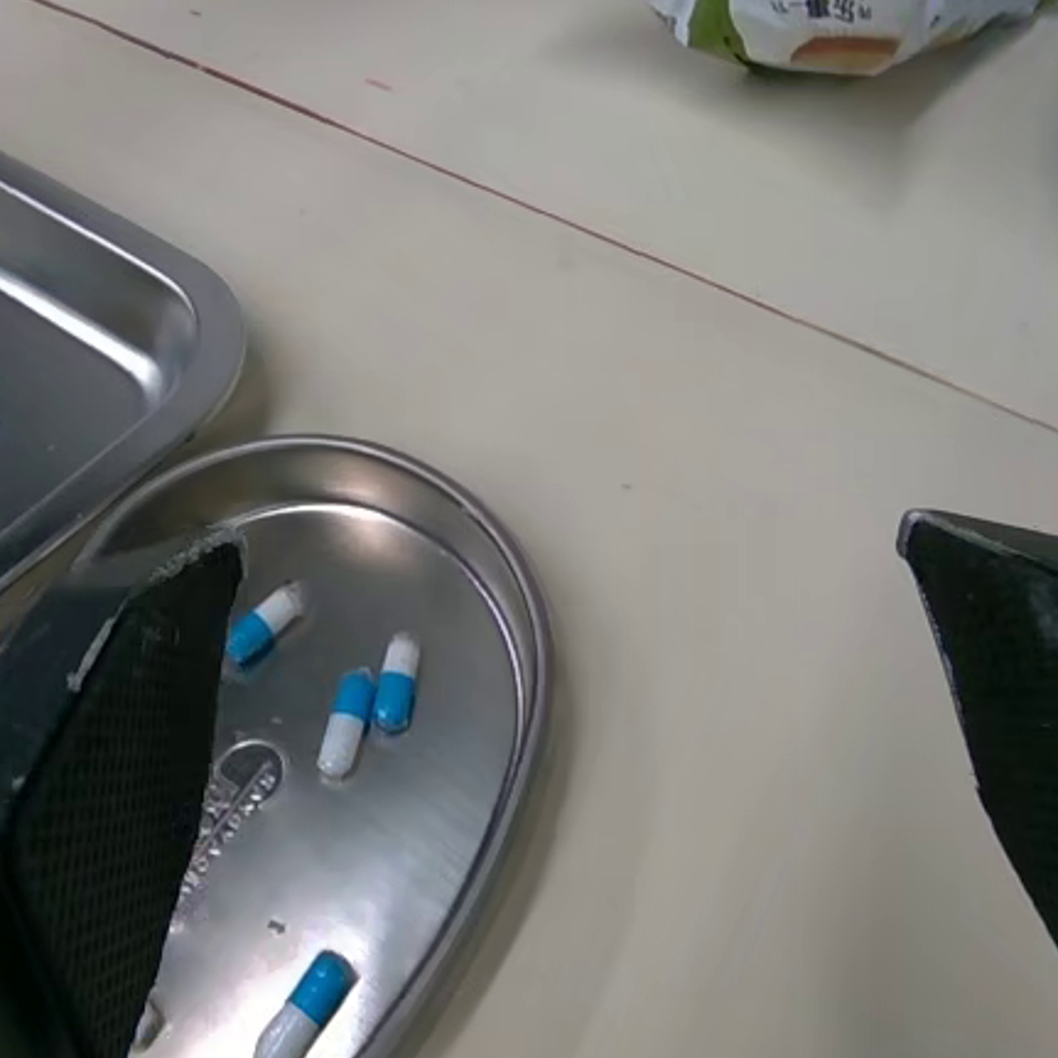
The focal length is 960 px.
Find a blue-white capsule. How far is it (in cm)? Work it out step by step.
Location: (354, 695)
Endpoints: (329, 777), (365, 667)
Size in pixels = √((365 - 329)² + (777 - 667)²) = 116 px
Physical size ≈ 2.4 cm
Depth = focal length × physical size / size in pixels = 960 × 2.4 / 116 = 19.9 cm
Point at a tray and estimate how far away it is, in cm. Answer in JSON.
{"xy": [104, 342], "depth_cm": 27.1}
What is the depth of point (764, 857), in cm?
18.1
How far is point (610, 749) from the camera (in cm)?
19.5
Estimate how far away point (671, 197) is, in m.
0.315
